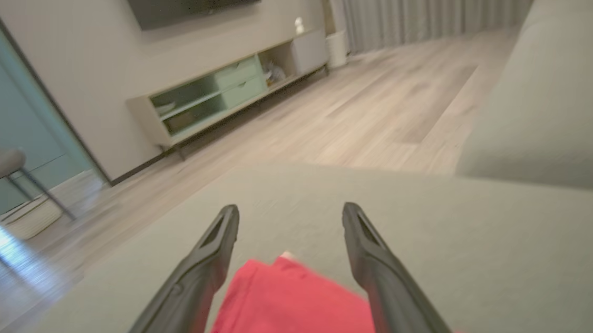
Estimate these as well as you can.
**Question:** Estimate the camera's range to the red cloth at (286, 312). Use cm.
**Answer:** About 16.0 centimetres.

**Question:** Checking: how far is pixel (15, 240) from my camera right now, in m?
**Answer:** About 1.564 metres.

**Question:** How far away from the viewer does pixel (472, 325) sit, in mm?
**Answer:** About 161 millimetres.

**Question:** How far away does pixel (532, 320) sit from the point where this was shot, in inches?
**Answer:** About 6.0 inches.

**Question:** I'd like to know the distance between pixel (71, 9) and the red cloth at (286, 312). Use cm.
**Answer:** About 228.3 centimetres.

